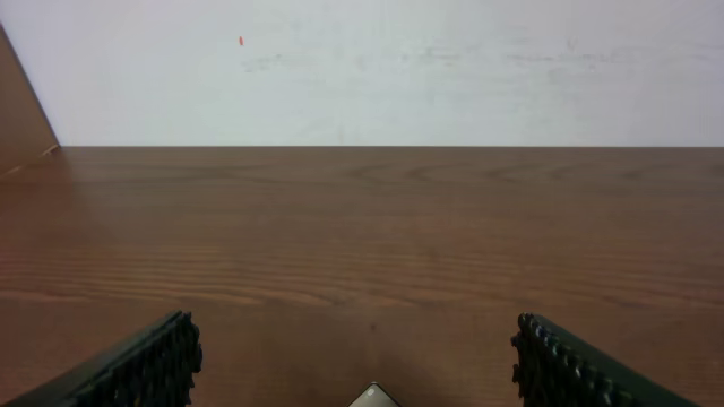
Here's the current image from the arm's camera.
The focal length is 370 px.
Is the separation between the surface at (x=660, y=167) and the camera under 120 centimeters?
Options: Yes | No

Yes

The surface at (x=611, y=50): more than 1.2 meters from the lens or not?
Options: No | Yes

No

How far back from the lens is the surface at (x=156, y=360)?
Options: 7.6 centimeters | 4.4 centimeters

7.6 centimeters

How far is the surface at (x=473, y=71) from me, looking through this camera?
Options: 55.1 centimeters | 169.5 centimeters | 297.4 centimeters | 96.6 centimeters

55.1 centimeters

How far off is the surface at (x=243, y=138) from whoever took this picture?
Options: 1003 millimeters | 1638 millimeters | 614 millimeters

614 millimeters

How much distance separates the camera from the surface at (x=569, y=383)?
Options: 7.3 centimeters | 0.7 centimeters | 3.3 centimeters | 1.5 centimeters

7.3 centimeters

